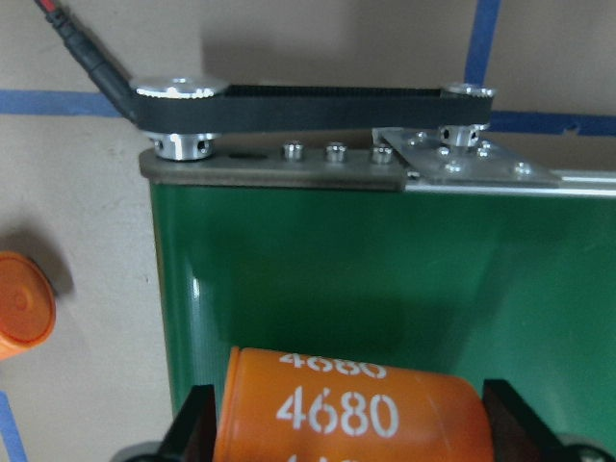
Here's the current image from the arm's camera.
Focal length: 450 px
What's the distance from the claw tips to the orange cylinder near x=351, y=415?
around 3.3 cm
